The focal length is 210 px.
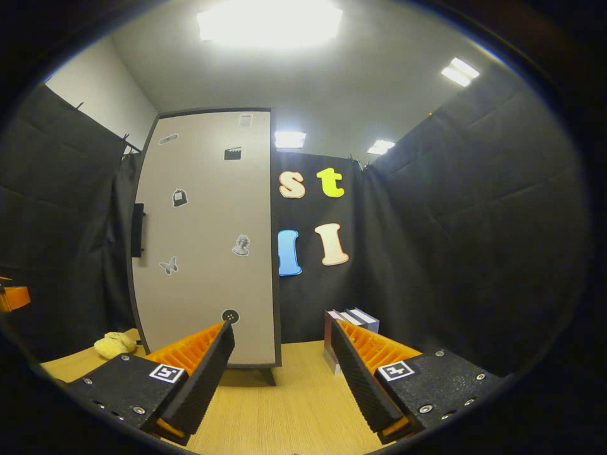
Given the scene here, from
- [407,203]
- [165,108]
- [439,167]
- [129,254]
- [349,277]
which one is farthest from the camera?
[165,108]

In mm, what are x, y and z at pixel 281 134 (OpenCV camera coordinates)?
(-297, -1567, 2710)

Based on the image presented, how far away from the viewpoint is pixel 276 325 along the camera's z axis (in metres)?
0.417

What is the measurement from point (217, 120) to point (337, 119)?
2.430m

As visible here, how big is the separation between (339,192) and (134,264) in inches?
52.82

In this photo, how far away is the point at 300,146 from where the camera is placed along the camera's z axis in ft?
9.921

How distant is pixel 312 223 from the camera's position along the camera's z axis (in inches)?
53.65

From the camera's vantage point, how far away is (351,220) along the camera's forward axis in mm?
1282

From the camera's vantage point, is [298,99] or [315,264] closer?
[315,264]

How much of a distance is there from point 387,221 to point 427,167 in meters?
0.361

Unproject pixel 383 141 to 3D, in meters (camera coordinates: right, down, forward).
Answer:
(1.289, -1.511, 2.744)

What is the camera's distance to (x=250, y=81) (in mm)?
1721

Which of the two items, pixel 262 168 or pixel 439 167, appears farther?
pixel 439 167

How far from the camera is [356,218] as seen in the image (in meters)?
1.232

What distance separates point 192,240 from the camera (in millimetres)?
411

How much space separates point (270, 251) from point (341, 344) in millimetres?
347

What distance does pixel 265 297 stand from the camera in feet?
1.393
